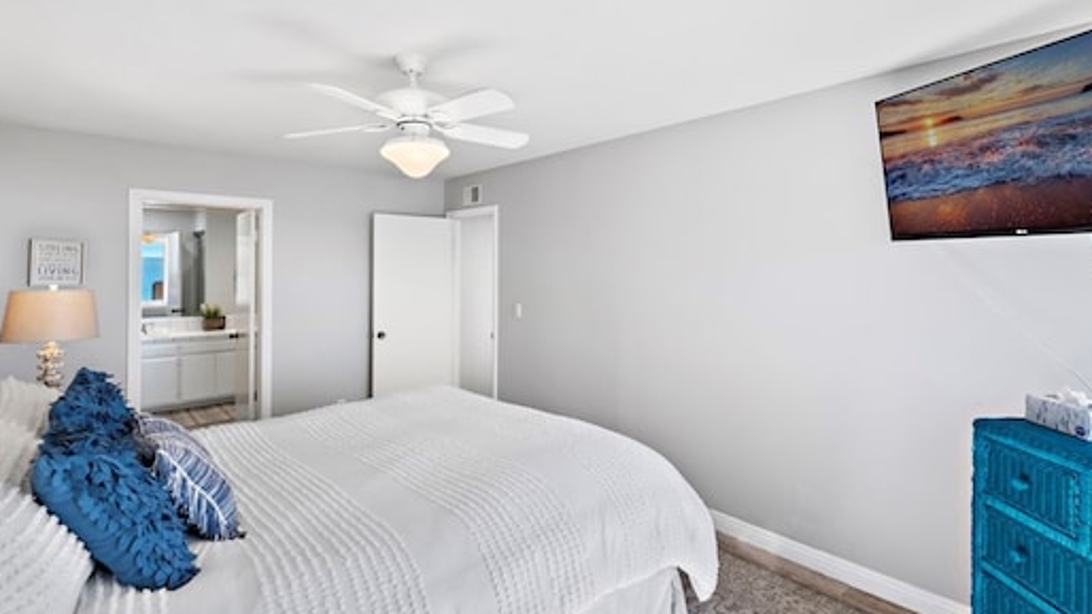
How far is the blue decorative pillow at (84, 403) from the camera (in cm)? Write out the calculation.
Opposite edges: (48, 414), (135, 414)
Real span: about 28.5 cm
Span in the image = 135 - 48 = 87 px
Focal length: about 560 px
Distance from the camera = focal length * real span / span in the image = 560 * 28.5 / 87 = 183.4 cm
